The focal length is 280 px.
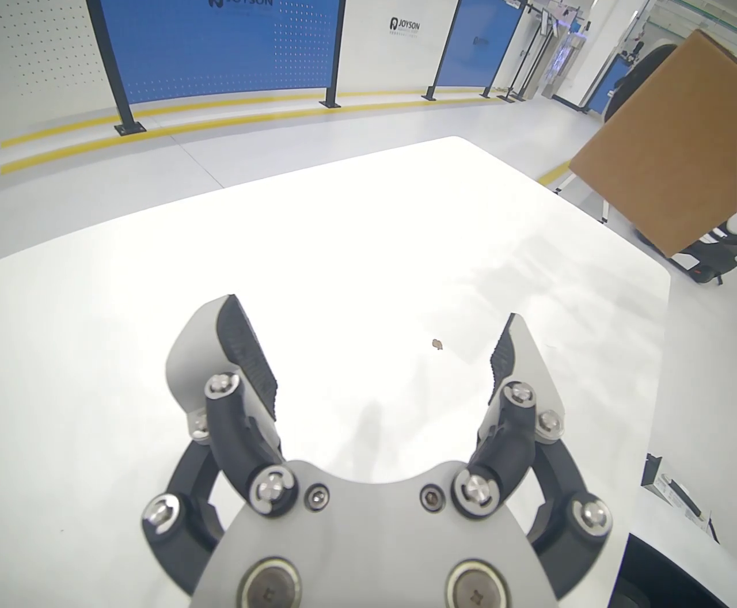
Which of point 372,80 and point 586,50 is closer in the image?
point 372,80

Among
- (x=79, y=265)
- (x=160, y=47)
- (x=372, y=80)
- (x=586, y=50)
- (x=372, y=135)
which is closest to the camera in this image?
(x=79, y=265)

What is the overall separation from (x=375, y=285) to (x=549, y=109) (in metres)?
5.591

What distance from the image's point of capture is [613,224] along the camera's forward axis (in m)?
2.202

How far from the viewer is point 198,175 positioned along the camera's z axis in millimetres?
1342

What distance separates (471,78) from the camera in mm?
3068

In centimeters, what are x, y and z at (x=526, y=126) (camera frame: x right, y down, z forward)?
(179.4, -211.8, 315.7)

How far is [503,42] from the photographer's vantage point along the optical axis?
2960 millimetres

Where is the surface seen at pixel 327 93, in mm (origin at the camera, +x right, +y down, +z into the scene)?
(-358, -1599, 2026)

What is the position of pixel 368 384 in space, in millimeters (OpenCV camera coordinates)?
(-5, 73, 253)

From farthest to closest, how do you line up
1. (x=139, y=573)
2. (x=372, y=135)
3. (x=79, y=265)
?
(x=372, y=135), (x=79, y=265), (x=139, y=573)

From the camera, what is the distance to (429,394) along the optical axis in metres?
0.261

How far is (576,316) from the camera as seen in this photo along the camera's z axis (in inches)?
15.01

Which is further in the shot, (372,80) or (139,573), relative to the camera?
(372,80)

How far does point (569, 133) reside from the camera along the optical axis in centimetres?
347.2

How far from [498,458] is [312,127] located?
2304 millimetres

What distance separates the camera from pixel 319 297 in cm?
30.0

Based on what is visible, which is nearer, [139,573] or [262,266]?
[139,573]

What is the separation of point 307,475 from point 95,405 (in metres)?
0.237

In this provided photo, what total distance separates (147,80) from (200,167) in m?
0.552

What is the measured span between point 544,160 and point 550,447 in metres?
3.299

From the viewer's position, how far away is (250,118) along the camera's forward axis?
5.837 ft

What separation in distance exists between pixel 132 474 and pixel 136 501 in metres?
0.018
